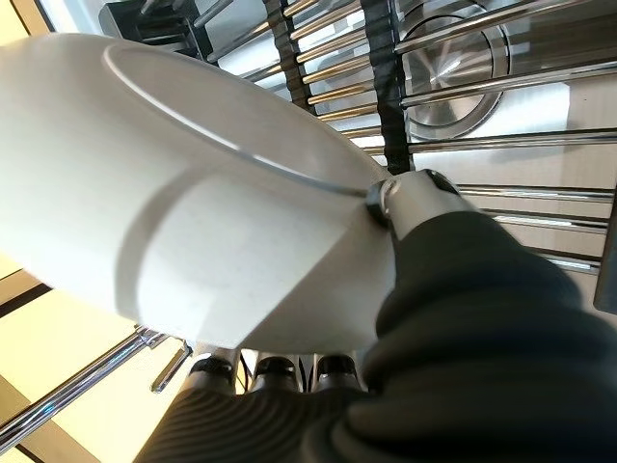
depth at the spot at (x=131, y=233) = 71 millimetres.
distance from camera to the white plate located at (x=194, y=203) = 74 millimetres.
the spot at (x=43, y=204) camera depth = 69 millimetres.
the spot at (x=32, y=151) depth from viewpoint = 70 millimetres.
